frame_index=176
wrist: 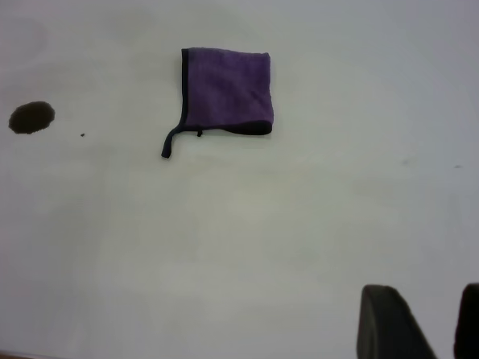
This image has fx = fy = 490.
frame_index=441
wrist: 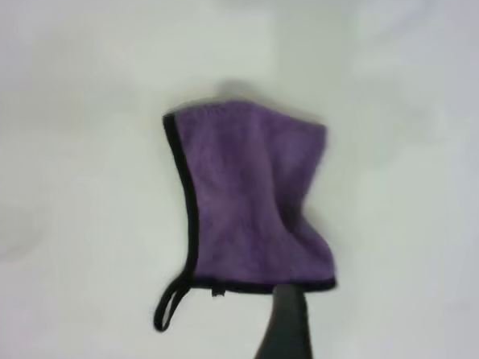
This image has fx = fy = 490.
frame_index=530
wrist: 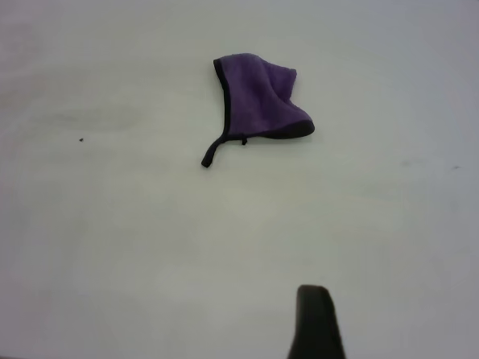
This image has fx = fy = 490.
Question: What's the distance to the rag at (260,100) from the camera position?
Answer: 59 cm.

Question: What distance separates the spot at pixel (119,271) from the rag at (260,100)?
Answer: 26 cm.

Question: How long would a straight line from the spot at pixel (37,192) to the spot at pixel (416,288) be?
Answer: 40 cm.

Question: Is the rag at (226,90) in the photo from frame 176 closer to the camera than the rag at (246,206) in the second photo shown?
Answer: No.

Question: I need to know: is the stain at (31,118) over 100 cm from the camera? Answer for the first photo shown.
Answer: No.

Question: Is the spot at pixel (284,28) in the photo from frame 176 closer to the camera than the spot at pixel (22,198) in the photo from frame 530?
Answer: No.

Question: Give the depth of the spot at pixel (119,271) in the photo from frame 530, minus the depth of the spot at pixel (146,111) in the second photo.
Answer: 17 cm.

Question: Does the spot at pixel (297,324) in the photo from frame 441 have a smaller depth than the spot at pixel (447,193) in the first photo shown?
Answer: Yes.

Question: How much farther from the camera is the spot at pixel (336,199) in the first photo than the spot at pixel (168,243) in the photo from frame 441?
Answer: 19 cm.

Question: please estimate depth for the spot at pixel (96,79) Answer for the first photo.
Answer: 60 cm.

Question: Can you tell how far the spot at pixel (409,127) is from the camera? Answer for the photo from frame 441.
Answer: 33 cm.

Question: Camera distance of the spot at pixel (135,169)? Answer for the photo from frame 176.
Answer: 54 cm.

